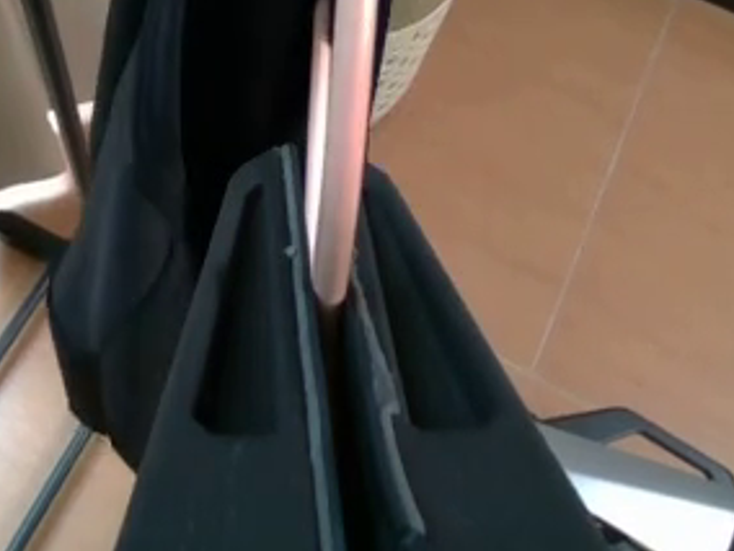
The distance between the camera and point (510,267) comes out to 1.34 m.
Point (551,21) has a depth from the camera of 1.54 m.
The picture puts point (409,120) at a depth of 1.41 m.
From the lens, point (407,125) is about 1.40 m away.
